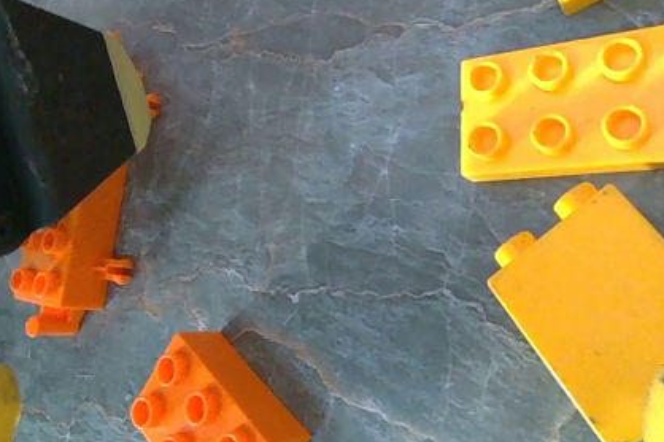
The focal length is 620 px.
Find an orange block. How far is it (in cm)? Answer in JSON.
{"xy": [212, 428], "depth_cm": 17.3}
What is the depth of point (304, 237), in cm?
19.4
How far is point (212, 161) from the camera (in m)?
0.22
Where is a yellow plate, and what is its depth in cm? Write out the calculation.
Pixel: (607, 96)
Edges: (599, 37), (609, 172)
Size in the image = √((609 - 599)² + (172 - 37)²) = 135 px
Actual size ≈ 3.2 cm
Distance from the camera = focal length · actual size / size in the image = 620 · 3.2 / 135 = 14.7 cm
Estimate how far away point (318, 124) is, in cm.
20.0
